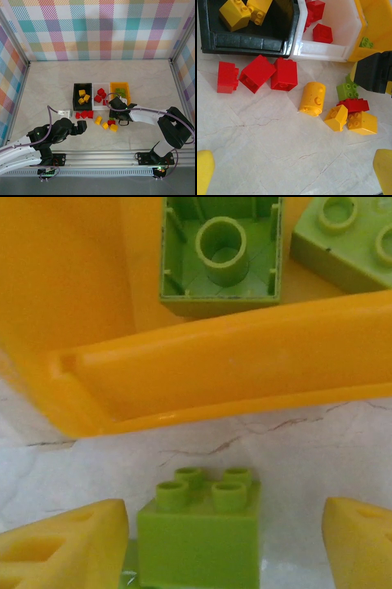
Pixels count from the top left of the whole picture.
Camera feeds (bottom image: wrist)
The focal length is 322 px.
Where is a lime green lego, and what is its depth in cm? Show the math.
Location: (199, 532)
Edge pixels: (137, 528), (258, 528)
Apparent span = 258 − 137 = 121 px
Actual span ≈ 3.1 cm
Depth = focal length × actual span ÷ apparent span = 322 × 3.1 ÷ 121 = 8.2 cm
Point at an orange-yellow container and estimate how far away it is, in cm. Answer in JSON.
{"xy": [272, 369], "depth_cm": 6.7}
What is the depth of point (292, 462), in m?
0.107
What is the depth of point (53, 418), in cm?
7.5
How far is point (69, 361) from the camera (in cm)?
6.6
